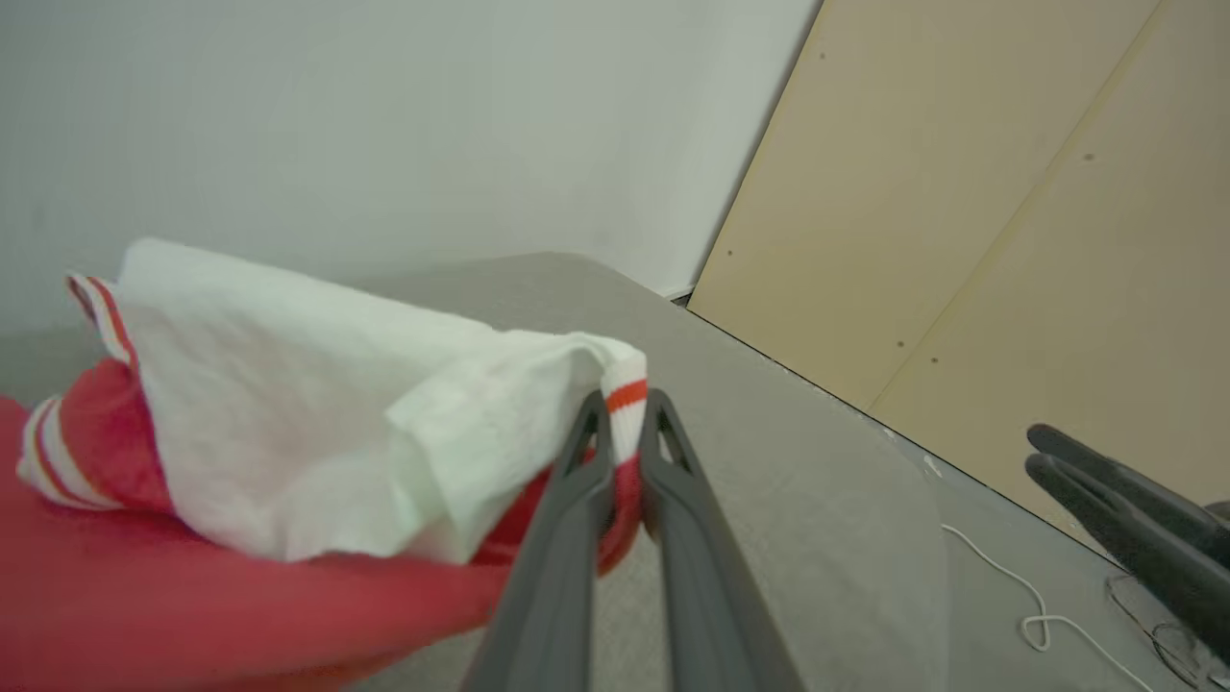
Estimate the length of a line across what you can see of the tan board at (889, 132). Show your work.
Actual span ≈ 52.9 cm
Endpoints: (794, 70), (1013, 213)
Span in the image = sqrt((1013 - 794)^2 + (213 - 70)^2) = 262 px
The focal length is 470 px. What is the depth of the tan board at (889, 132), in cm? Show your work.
Depth = focal length * actual span / span in the image = 470 * 52.9 / 262 = 94.9 cm
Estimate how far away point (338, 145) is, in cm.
46.2
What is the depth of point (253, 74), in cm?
37.6
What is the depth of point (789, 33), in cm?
104.7
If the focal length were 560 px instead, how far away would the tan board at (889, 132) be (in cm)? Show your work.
Depth = focal length * actual span / span in the image = 560 * 52.9 / 262 = 113.1 cm
